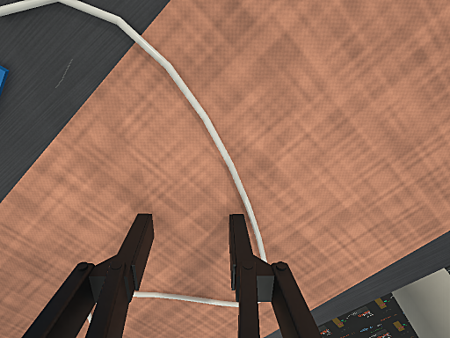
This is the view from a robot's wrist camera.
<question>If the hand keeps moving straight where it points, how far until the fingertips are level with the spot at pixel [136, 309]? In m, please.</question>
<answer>Around 0.007 m forward.</answer>
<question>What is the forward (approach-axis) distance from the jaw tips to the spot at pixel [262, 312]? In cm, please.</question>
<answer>Roughly 0.7 cm.</answer>
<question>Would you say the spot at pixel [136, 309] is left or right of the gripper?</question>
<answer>Left, no doubt.</answer>
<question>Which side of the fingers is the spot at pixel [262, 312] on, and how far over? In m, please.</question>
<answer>0.048 m right or so.</answer>
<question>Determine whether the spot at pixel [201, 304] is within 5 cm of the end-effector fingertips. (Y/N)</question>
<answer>N</answer>
